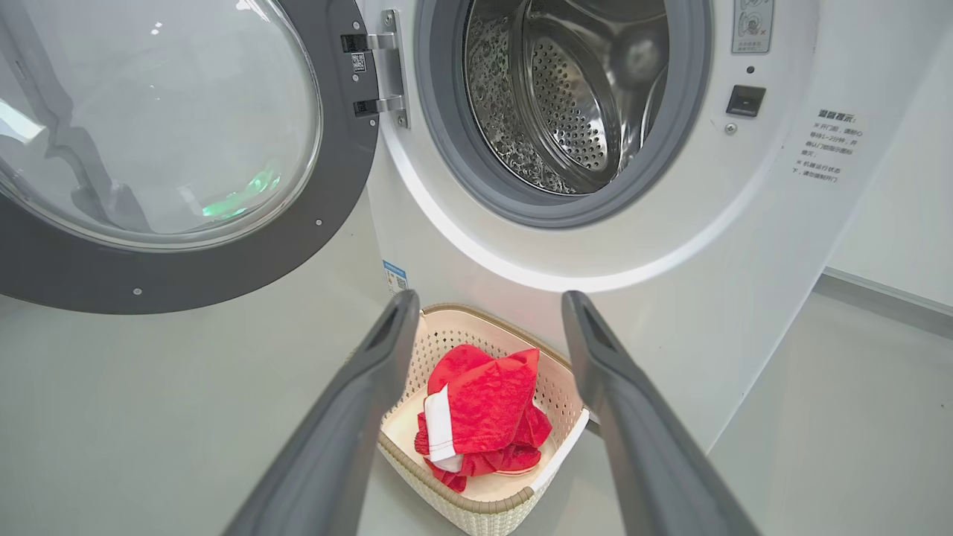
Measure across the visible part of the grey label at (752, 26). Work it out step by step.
Physical size ≈ 2.4 cm
Edges: (734, 25), (772, 28)
Apparent size = √((772 - 734)² + (28 - 25)²) = 38 px
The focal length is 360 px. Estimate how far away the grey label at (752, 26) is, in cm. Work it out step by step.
Distance = focal length × physical size / apparent size = 360 × 2.4 / 38 = 22.7 cm
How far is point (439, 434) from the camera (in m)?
0.423
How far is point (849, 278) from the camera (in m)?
0.744
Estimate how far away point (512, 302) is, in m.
0.499
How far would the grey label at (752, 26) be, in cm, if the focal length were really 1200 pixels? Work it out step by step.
Distance = focal length × physical size / apparent size = 1200 × 2.4 / 38 = 75.8 cm
